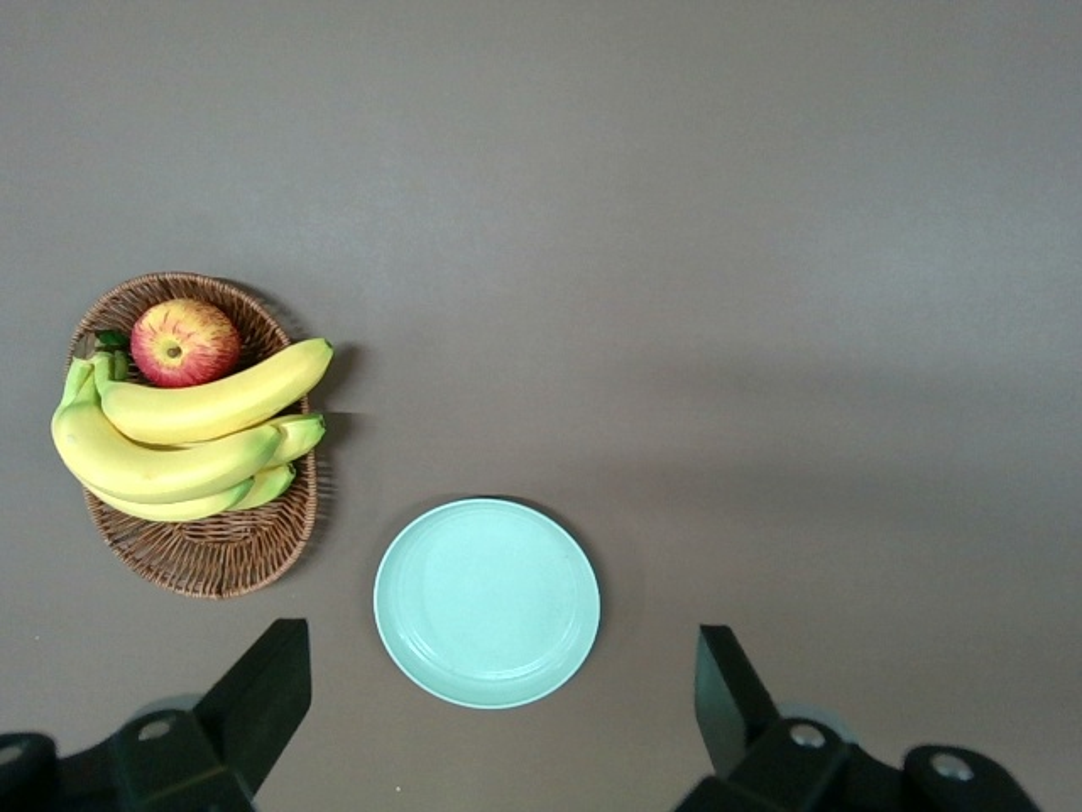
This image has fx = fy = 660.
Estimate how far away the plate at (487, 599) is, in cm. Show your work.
Actual size ≈ 20.1 cm
Edge pixels: (408, 525), (566, 683)
Apparent size = √((566 − 408)² + (683 − 525)²) = 223 px
Distance from the camera = focal length × actual size / apparent size = 660 × 20.1 / 223 = 59.5 cm
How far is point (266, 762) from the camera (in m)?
0.126
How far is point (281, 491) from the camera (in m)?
0.540
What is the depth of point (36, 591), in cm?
61.2
